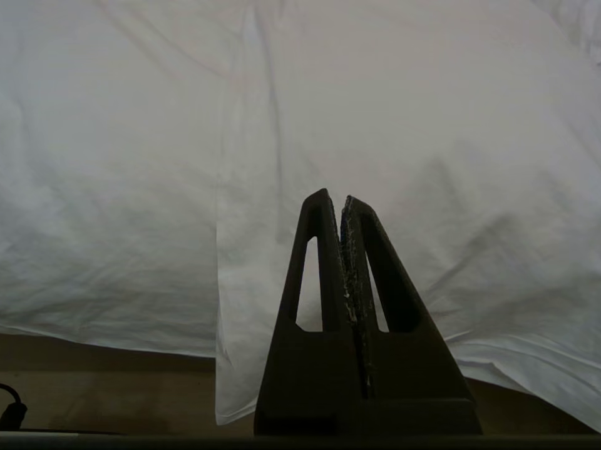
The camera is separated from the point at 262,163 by 35.5cm.
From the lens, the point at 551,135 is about 32.7cm away.
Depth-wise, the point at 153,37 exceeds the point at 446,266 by 12.3cm.
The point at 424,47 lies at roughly 38.3cm from the camera.
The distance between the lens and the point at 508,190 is 31.5cm.
